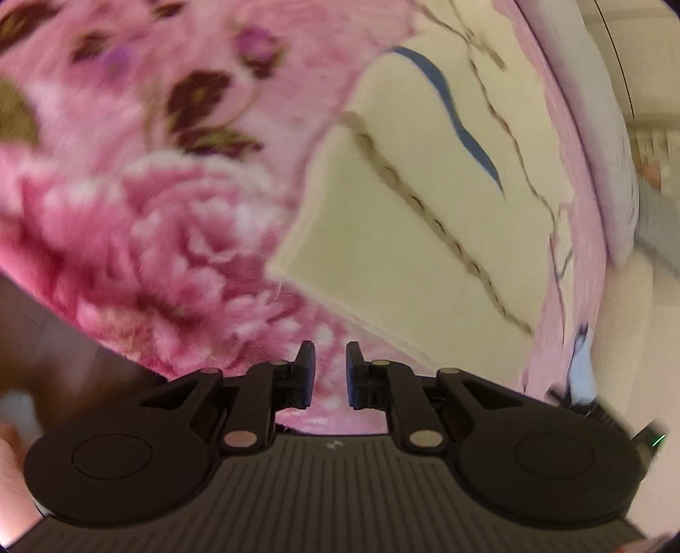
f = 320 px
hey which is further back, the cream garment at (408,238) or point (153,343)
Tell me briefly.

The cream garment at (408,238), it's more distant.

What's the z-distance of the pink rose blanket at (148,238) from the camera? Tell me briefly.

Approximately 0.141 m.

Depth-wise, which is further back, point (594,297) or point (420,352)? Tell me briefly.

Farther: point (594,297)

